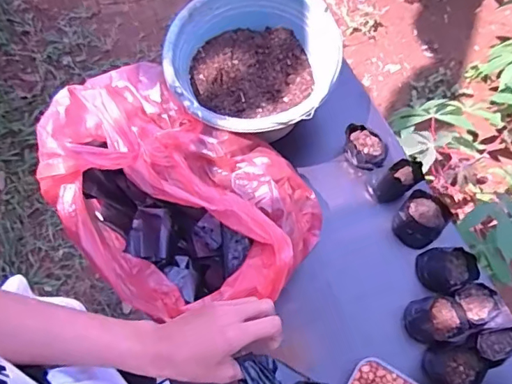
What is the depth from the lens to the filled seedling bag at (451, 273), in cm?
72.6
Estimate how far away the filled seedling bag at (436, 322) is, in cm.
70.4
